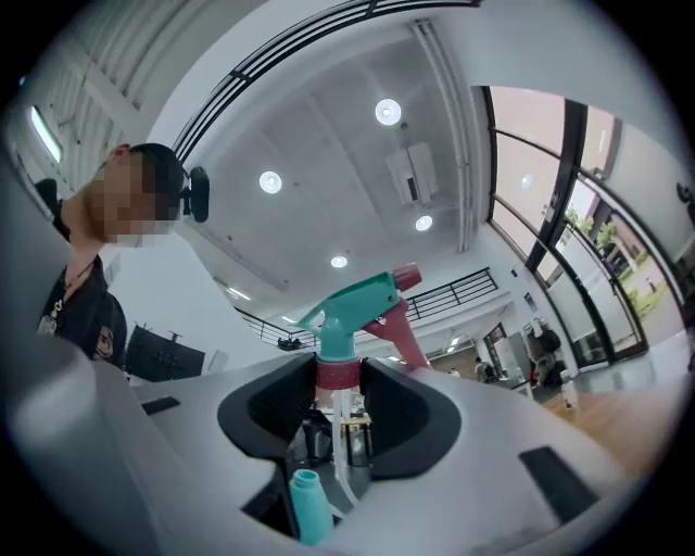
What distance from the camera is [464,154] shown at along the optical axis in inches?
100.91

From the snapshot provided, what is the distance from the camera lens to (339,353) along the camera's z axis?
3.89 inches

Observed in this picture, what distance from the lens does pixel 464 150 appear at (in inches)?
98.07

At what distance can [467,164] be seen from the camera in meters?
2.698

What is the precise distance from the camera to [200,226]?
12.040 ft

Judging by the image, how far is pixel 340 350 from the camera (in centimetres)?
9.9

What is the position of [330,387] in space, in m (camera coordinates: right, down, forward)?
(-0.008, 0.072, 0.093)

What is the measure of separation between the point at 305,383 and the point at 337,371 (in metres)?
0.021

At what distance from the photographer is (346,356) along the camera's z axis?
9.8 cm

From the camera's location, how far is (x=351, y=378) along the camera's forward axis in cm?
9.5

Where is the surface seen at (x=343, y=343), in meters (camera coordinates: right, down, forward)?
(0.000, 0.044, 0.101)

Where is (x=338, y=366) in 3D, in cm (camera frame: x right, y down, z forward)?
(-0.3, 5.7, 9.5)

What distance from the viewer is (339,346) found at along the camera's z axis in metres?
0.100
